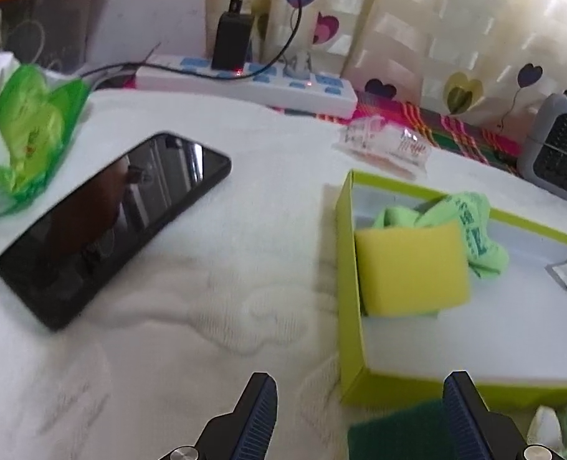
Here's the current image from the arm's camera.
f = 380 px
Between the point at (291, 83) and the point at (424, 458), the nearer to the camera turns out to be the point at (424, 458).
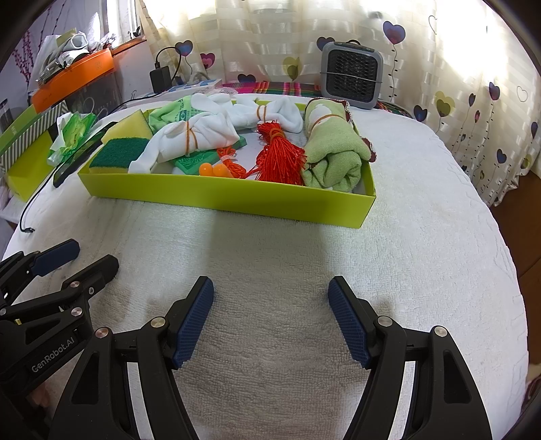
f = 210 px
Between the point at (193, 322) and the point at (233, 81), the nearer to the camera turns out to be the point at (193, 322).
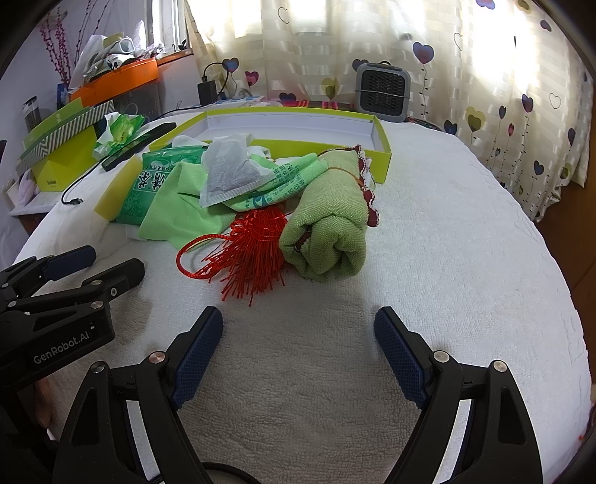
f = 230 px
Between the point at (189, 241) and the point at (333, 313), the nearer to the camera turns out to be the point at (333, 313).
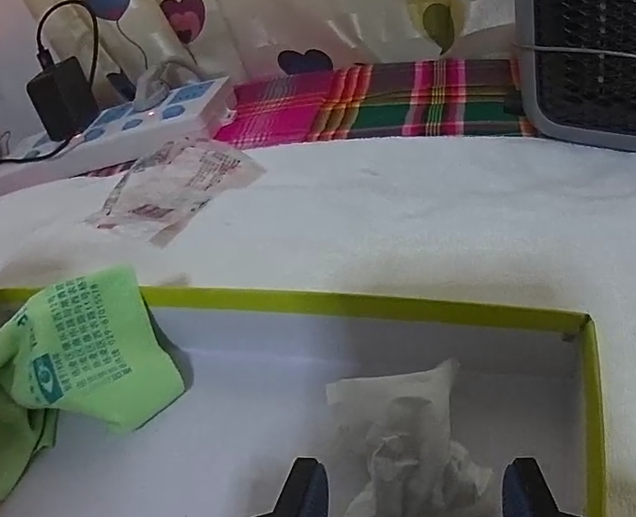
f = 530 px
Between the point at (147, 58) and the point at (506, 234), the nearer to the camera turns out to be the point at (506, 234).
